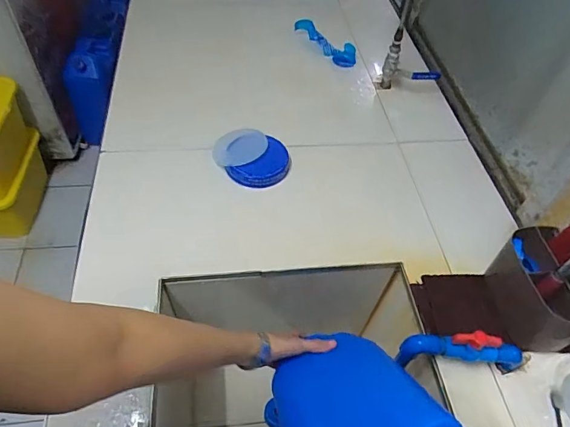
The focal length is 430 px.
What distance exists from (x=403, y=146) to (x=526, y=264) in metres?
0.367

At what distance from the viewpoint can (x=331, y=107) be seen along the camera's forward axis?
1.113 metres

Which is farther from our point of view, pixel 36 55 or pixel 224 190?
pixel 36 55

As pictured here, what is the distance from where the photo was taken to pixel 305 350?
0.597 meters

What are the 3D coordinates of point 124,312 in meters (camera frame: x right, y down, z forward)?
(-0.156, 0.097, 0.418)

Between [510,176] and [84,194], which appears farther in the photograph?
[84,194]

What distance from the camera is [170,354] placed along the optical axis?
443 mm

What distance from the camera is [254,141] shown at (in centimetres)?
82.5

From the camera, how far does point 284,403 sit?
0.545 meters

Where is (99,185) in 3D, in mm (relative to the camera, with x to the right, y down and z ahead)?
(-360, -55, 834)

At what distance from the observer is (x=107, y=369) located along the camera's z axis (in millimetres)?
377

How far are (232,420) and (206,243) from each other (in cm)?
40.3

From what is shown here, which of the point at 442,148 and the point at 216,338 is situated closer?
the point at 216,338

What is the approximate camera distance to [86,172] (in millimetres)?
1904

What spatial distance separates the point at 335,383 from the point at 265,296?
0.328 m

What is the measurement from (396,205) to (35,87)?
1512 millimetres

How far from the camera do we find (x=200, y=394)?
0.920 meters

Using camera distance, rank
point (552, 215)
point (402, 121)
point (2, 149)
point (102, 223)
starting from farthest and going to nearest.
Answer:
1. point (2, 149)
2. point (402, 121)
3. point (102, 223)
4. point (552, 215)

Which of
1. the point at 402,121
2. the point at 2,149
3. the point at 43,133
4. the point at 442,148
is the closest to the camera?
the point at 442,148

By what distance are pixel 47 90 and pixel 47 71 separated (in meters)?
0.073

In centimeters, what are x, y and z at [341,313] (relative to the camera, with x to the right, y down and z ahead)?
(11.1, 19.6, 84.0)

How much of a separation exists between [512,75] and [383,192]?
355mm

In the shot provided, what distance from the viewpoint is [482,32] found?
1.356m
